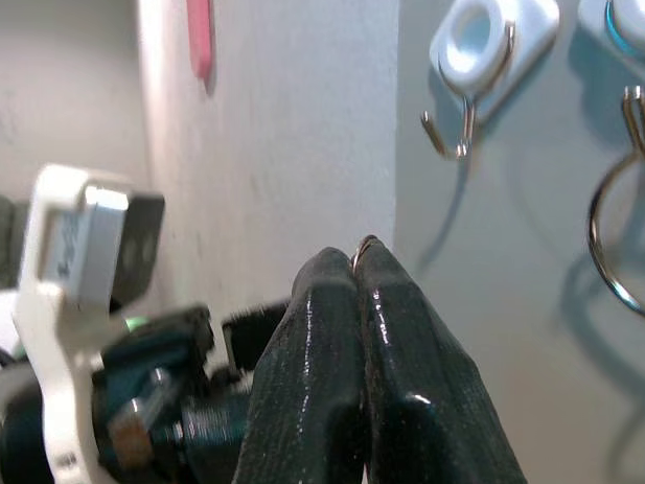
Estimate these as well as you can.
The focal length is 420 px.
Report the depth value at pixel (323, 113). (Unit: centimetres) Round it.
29

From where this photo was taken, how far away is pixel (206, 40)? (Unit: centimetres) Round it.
56

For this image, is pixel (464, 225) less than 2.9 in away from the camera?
No

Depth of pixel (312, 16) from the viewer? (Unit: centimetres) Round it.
29

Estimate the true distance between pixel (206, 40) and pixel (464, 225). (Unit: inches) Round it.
20

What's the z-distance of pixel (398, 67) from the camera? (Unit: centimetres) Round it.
20

